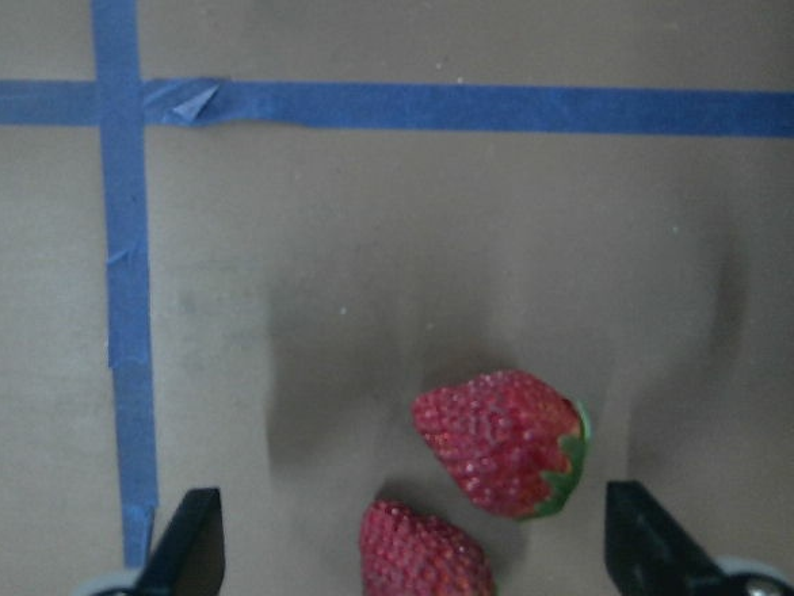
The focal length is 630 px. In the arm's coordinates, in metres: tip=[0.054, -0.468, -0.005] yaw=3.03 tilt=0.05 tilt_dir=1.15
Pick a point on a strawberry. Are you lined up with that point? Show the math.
Strawberry: pixel (510, 439)
Going straight down, the gripper lands at: (410, 499)
Gap right in the picture ≈ 0.020 m
Gap up in the picture ≈ 0.027 m
Picture right, in the arm's axes = (cos(yaw), sin(yaw)) = (cos(3.03), sin(3.03)) = (-0.994, 0.111)
Picture up, in the arm's axes = (-sin(yaw), cos(yaw)) = (-0.111, -0.994)
Move = gap right · picture right + gap up · picture up = 0.020 · (-0.994, 0.111) + 0.027 · (-0.111, -0.994) = (-0.023, -0.025) m
Goal = tip + move = (0.054, -0.468) + (-0.023, -0.025) = (0.031, -0.493) m
Length of the move = √((-0.023)² + (-0.025)²) = 0.034 m
Lined up (within 0.02 m)? 0.034 ≥ 0.02, so no
